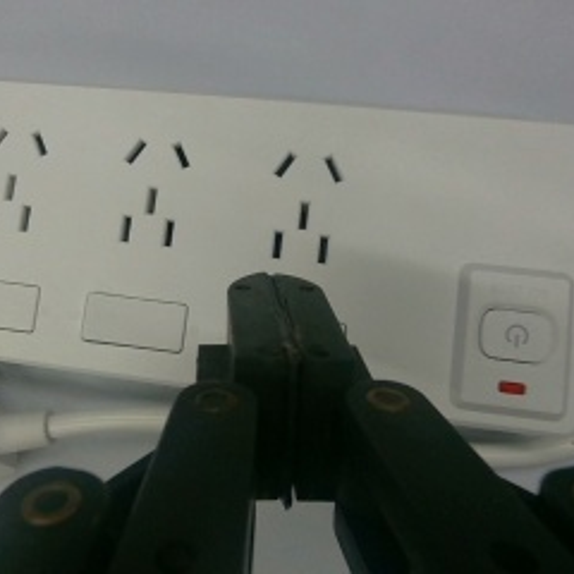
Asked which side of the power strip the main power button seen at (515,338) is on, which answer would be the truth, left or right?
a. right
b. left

a. right

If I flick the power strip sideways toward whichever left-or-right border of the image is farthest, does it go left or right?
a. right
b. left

a. right

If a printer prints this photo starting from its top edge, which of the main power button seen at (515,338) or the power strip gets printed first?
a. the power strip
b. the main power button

a. the power strip

